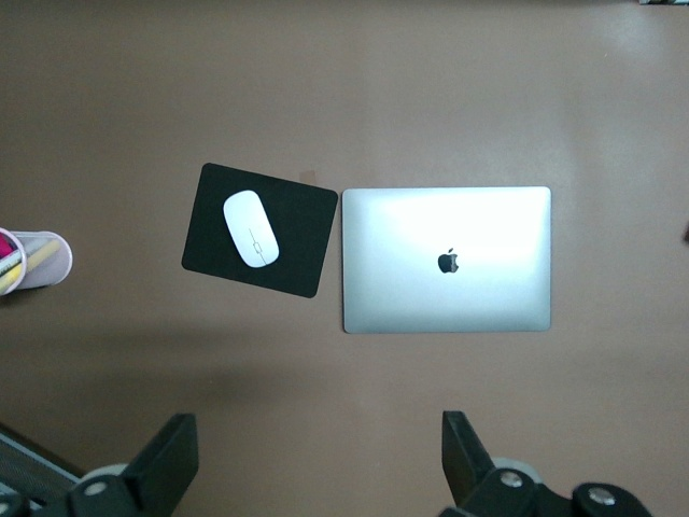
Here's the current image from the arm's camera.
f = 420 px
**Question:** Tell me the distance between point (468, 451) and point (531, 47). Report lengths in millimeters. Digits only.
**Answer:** 648

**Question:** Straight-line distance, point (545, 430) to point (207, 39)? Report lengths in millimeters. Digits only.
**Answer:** 767

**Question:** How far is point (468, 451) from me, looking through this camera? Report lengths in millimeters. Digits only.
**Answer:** 119

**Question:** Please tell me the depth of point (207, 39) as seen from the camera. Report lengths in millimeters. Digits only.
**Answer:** 609

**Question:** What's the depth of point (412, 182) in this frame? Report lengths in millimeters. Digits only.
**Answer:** 611

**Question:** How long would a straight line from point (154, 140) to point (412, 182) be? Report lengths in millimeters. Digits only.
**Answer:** 387

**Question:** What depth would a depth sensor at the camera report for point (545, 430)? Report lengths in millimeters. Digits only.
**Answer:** 619

